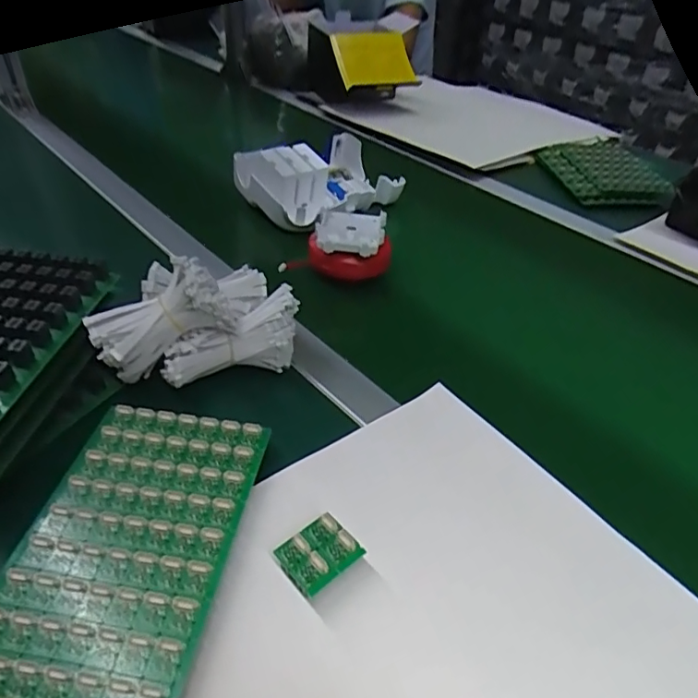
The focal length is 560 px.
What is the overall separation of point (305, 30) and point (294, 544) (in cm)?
102.8

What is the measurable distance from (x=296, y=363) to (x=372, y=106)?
0.726 metres

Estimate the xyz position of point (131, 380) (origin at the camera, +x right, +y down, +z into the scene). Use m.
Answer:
(-0.169, 0.025, 0.434)

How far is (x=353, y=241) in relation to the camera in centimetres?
55.2

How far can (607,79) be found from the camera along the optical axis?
73.34 inches

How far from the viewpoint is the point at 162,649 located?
0.283 metres

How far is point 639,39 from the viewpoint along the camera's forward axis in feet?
5.504

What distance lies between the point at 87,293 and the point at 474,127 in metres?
1.000

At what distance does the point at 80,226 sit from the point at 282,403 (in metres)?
0.655

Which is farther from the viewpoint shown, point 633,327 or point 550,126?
point 550,126

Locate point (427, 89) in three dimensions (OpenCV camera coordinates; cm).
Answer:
(16.7, -54.8, 117.6)

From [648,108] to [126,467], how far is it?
6.597 ft

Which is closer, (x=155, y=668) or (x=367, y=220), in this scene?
(x=155, y=668)

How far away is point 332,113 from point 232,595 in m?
0.888

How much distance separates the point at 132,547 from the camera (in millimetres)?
327

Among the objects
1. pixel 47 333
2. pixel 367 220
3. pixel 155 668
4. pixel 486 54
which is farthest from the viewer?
pixel 486 54

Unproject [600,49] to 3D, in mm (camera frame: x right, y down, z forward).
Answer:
(815, -971, 1806)

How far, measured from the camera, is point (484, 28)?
2047 millimetres

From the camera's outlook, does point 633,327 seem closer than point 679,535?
Yes

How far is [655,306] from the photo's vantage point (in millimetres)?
884

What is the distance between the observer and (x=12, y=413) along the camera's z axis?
0.355 metres

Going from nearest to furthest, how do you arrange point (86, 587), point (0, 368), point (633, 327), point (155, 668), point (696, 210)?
1. point (155, 668)
2. point (86, 587)
3. point (0, 368)
4. point (696, 210)
5. point (633, 327)

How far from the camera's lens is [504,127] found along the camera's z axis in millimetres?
1216
